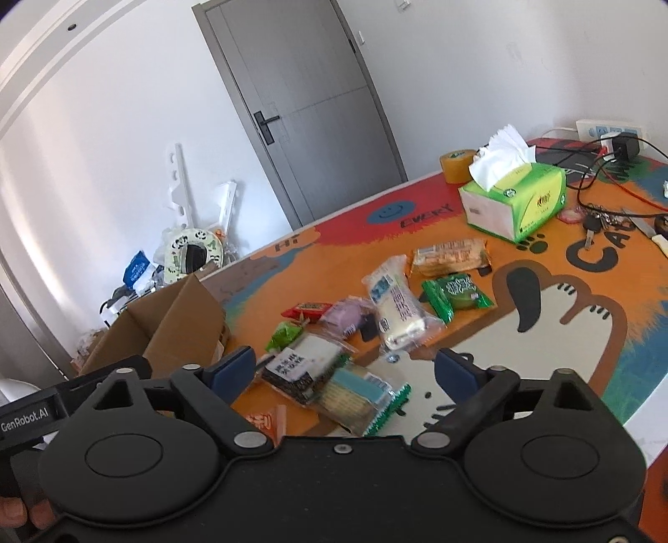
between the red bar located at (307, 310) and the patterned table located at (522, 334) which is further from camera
The red bar
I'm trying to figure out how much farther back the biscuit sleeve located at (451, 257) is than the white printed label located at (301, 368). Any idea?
7.0 centimetres
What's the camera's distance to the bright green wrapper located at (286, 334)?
32.5 centimetres
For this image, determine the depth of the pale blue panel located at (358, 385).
24.0 centimetres
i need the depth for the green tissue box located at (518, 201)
31.3 centimetres
